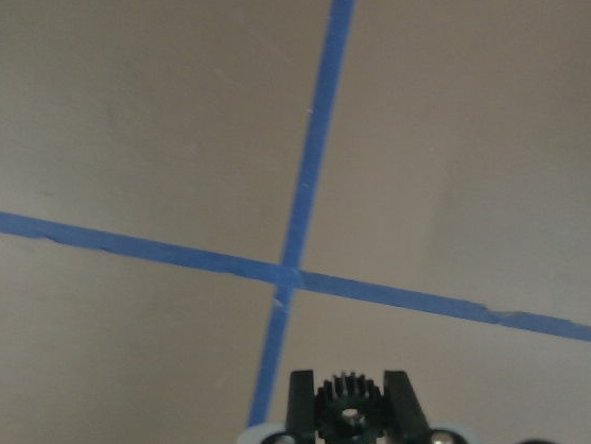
the spot at [268, 292] distance from lens: 9.9 inches
the spot at [166, 344] camera depth: 10.0 inches
the spot at [79, 391] observed depth: 10.2 inches
measured depth of the spot at [260, 398]: 10.5 inches
depth offset the spot at [528, 360] relative to the spot at [167, 172]: 1.4 inches
camera-to-spot at [581, 377] distance: 10.8 inches
the spot at [581, 377] distance from the spot at [268, 292]: 7.3 inches
